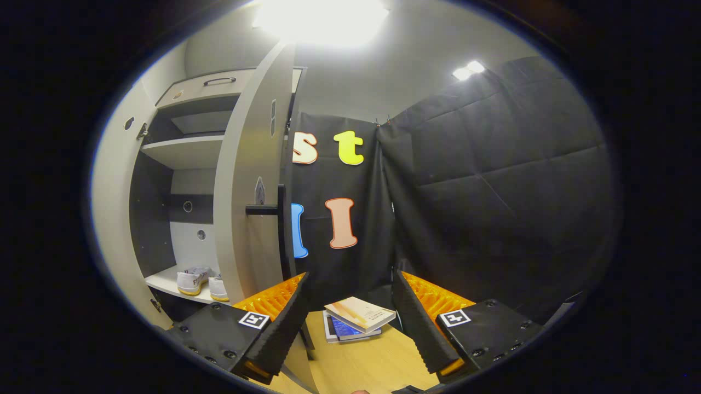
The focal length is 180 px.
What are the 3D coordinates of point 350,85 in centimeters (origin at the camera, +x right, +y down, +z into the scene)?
(-1.0, -104.9, 110.0)

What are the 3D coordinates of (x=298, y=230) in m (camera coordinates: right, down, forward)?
(-0.263, 0.161, 0.824)

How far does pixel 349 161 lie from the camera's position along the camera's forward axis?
3.354ft

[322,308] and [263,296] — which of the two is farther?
[322,308]

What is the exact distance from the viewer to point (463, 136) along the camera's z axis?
592mm

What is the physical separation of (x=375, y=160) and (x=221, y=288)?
1.087 meters

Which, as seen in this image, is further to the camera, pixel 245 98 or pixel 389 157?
pixel 389 157

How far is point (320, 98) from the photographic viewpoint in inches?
41.00

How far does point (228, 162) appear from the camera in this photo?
10.3cm

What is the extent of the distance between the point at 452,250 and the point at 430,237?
0.139m

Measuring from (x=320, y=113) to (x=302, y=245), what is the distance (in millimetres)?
954

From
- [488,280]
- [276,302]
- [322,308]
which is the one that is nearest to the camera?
[276,302]

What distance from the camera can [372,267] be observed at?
37.21 inches

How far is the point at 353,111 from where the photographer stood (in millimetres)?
1142

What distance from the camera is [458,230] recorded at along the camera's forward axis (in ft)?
2.034

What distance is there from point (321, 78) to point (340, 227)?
1.273 m

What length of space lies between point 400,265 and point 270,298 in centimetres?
98.0

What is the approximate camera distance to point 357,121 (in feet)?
3.694

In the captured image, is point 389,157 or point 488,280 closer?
point 488,280

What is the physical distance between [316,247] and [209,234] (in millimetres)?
528

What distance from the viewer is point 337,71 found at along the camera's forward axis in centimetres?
105.6

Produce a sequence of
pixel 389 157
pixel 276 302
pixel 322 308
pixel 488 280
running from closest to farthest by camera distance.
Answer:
pixel 276 302, pixel 488 280, pixel 322 308, pixel 389 157

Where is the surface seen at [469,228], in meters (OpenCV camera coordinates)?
(0.464, 0.122, 0.570)
